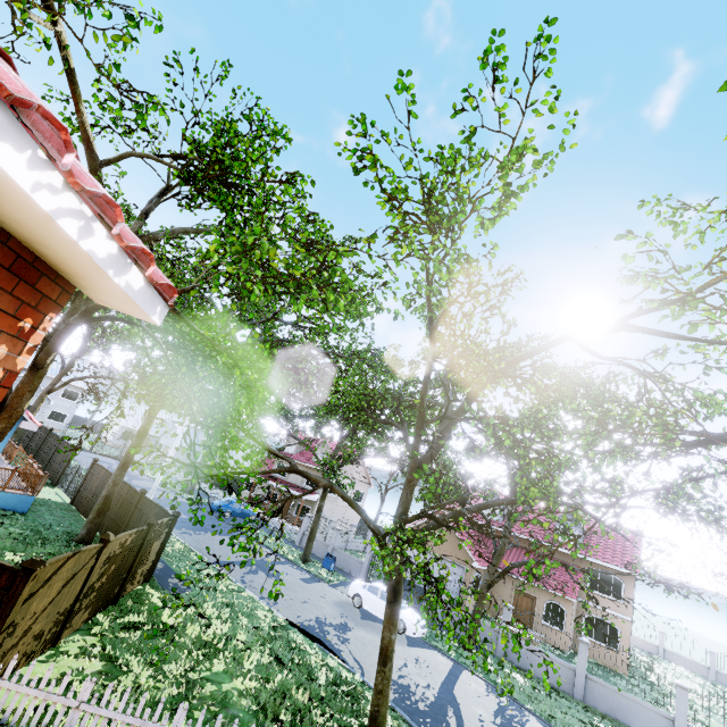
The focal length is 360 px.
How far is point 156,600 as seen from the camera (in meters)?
12.5

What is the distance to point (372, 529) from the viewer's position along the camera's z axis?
10531 millimetres

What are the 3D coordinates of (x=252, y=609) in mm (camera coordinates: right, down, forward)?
(-4549, 10101, 14930)

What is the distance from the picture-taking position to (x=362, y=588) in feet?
65.8

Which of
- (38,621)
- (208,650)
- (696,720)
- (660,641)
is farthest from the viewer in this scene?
(660,641)

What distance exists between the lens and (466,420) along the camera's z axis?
34.1ft

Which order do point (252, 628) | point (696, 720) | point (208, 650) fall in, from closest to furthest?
point (208, 650) < point (252, 628) < point (696, 720)

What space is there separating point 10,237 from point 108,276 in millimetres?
613

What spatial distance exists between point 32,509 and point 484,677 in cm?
2234

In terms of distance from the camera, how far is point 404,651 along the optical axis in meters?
16.2

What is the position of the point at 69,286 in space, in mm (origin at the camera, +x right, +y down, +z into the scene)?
(-2483, -648, 3074)

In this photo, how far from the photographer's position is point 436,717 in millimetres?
11812

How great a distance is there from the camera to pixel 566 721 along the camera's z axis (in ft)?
47.3

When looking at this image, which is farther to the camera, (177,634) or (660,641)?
(660,641)

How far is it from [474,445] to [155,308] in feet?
15.3

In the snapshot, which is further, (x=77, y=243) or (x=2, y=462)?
(x=2, y=462)

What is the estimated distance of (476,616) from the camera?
20.4ft

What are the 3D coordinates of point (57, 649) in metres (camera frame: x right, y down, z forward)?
(-7.51, 7.01, 8.92)

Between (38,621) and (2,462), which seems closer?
(38,621)

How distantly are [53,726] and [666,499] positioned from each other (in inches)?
575

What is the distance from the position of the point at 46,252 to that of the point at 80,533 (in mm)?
17888

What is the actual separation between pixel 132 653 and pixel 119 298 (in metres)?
11.0

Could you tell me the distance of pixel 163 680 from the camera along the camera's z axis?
881 centimetres
